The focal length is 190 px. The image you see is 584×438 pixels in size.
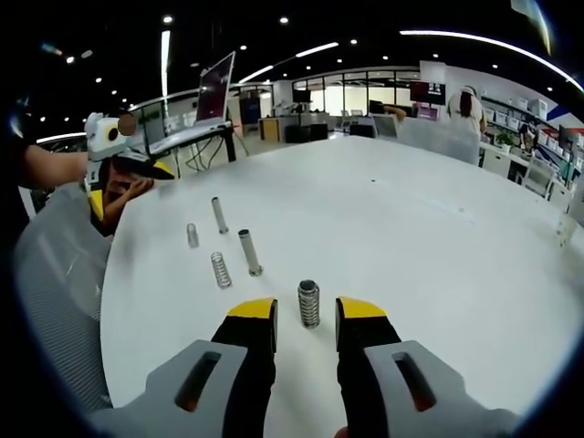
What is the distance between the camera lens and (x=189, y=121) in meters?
4.378

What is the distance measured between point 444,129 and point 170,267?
3.752ft

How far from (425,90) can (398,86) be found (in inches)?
105.23

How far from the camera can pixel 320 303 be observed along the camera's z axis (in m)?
0.172

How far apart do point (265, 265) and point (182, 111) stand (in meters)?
5.987

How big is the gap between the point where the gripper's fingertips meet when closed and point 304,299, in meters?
0.004

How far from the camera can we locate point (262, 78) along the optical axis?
4.919 meters

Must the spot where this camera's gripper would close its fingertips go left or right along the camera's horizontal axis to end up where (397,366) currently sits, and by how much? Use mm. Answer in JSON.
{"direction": "right", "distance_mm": 29}

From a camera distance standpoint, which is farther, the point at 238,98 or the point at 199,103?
the point at 238,98

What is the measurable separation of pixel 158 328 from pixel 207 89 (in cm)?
76.9

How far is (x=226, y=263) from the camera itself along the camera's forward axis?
0.226 m

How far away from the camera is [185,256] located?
237mm

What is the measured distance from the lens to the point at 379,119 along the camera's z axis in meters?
2.158

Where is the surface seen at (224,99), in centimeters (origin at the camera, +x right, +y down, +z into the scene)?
(-22.3, -34.4, 47.1)

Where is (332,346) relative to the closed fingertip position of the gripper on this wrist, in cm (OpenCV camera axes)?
(2.3, 4.6, 0.6)

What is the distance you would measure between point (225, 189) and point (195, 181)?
0.172 metres

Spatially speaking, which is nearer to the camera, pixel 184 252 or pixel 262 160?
pixel 184 252

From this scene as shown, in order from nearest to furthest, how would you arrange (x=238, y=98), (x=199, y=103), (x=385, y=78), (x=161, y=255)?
(x=161, y=255) < (x=199, y=103) < (x=385, y=78) < (x=238, y=98)

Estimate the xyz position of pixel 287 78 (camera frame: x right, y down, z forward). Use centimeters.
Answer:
(-38.9, -448.1, 515.7)

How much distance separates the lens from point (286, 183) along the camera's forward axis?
1.442ft

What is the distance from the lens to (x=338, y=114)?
5358mm

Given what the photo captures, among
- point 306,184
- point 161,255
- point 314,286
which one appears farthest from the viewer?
point 306,184

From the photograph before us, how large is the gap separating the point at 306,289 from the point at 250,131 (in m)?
6.013

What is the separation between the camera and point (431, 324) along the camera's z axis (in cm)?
12.9

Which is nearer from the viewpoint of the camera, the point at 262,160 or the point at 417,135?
the point at 262,160

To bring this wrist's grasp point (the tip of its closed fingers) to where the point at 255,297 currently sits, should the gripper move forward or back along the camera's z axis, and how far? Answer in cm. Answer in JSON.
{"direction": "forward", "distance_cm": 5.6}

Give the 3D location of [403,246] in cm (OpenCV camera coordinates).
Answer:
(13.8, 4.2, 22.9)
